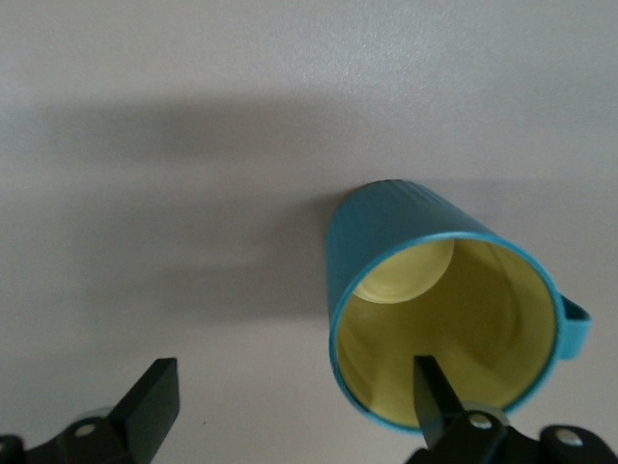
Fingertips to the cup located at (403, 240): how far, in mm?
70 millimetres.
